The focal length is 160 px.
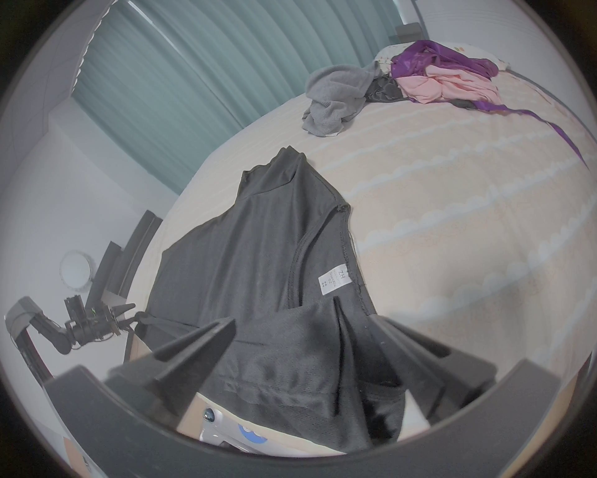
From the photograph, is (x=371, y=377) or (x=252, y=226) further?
(x=252, y=226)

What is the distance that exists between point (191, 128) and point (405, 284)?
2114mm

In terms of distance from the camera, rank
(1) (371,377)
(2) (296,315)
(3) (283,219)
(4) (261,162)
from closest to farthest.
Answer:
1. (1) (371,377)
2. (2) (296,315)
3. (3) (283,219)
4. (4) (261,162)

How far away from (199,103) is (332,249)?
74.43 inches

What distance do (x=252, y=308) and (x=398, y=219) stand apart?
18.7cm

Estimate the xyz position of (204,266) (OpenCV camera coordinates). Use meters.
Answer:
(-0.176, 0.051, 0.274)

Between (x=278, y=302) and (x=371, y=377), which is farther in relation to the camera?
(x=278, y=302)

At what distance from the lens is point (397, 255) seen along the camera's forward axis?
5.16 inches

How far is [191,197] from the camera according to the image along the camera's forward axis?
0.672 meters

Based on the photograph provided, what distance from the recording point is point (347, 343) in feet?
0.364

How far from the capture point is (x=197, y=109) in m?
1.153

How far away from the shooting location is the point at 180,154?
158.1 centimetres

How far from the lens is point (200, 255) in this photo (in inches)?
11.92

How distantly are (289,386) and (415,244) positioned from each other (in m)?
0.167

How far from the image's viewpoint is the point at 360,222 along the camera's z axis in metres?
0.168

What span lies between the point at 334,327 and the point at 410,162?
0.703 ft

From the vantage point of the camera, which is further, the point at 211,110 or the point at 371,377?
the point at 211,110

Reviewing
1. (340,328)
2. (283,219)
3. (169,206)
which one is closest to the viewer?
(340,328)

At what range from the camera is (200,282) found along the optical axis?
255 mm

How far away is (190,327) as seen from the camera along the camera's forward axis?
0.207 meters

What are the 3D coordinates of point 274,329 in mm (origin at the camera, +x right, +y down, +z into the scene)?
(-23, 89, 145)

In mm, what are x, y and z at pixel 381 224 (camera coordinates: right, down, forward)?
(86, -14, 154)

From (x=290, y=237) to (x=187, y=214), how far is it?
54.2 cm
